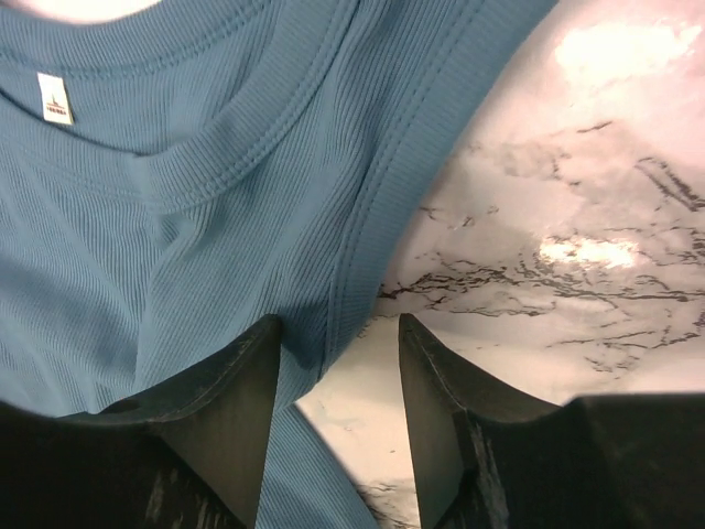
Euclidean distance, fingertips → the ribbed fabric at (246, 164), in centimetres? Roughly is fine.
6 cm
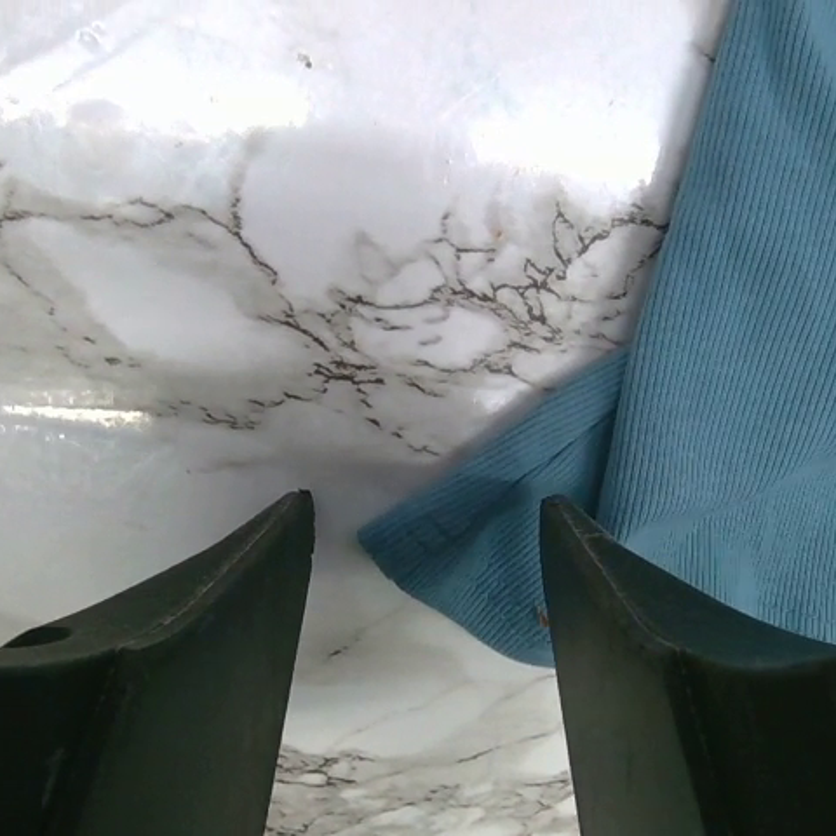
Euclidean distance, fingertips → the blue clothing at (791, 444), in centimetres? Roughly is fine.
9 cm
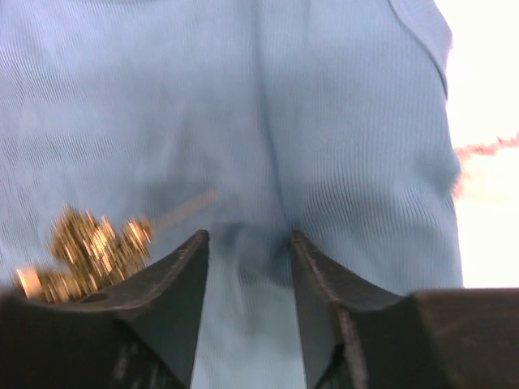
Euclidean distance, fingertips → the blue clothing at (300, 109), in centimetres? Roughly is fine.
6 cm
